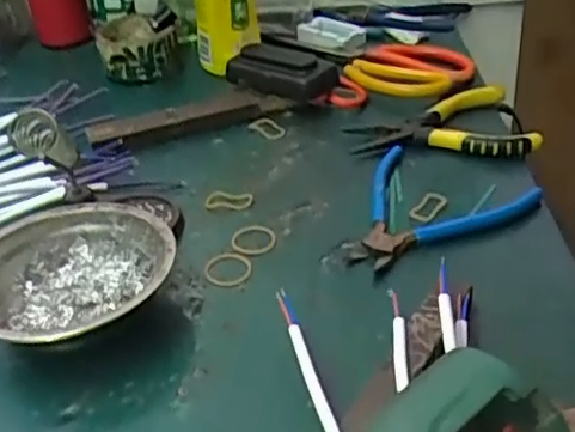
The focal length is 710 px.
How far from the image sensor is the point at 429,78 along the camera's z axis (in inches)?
23.41

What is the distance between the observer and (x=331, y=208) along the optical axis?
1.647 ft

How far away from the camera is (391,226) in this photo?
0.47m

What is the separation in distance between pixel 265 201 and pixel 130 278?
122mm

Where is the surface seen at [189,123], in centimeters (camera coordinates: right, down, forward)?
(-8.2, -7.7, 59.3)

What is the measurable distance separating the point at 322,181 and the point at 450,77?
16.0 cm

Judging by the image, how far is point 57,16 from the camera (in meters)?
0.73

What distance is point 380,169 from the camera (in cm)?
51.7

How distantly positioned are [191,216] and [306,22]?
28.4cm

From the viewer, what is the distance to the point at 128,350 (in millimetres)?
405

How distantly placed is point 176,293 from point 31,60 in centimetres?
43.9

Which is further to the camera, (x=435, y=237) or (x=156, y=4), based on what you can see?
(x=156, y=4)

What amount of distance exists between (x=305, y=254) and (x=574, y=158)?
22.73 inches

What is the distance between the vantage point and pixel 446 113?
57.4cm

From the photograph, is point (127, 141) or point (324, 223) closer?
point (324, 223)

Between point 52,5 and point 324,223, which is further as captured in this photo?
point 52,5

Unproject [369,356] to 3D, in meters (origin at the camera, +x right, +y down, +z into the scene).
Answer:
(0.047, 0.079, 0.399)

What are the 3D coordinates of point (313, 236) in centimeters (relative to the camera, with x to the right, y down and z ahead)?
(1.8, 1.4, 48.5)

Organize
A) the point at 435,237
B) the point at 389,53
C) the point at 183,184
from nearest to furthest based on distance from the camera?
1. the point at 435,237
2. the point at 183,184
3. the point at 389,53

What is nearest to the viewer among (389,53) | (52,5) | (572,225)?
(389,53)

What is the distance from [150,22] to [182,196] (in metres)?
0.24

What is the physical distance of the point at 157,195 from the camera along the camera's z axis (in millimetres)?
528

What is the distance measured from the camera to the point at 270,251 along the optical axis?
474 millimetres
